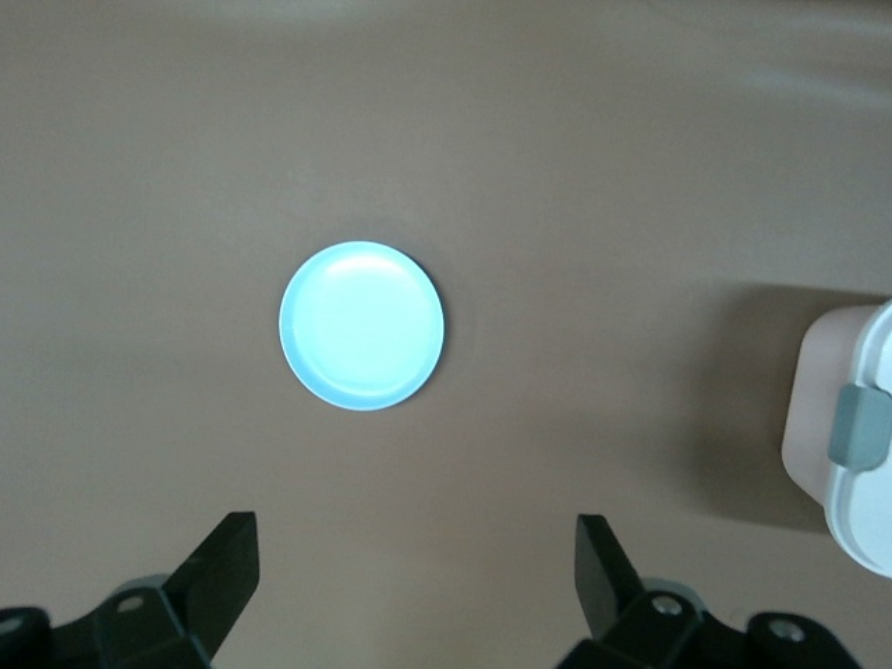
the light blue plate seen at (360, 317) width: 18.6 cm
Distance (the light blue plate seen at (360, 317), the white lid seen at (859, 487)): 48.2 cm
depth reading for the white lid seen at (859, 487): 42.2 cm
